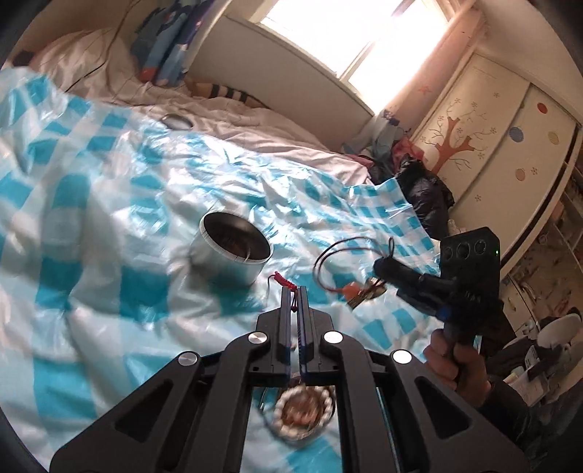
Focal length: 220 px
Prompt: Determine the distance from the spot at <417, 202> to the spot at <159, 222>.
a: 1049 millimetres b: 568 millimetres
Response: a

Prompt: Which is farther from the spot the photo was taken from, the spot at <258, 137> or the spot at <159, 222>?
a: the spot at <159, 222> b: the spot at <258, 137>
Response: b

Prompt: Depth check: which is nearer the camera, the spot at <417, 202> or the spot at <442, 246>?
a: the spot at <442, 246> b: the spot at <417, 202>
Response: a

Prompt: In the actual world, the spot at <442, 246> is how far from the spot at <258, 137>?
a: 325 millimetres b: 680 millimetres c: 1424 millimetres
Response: b

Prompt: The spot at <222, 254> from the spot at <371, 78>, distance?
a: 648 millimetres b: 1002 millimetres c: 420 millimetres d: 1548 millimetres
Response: d

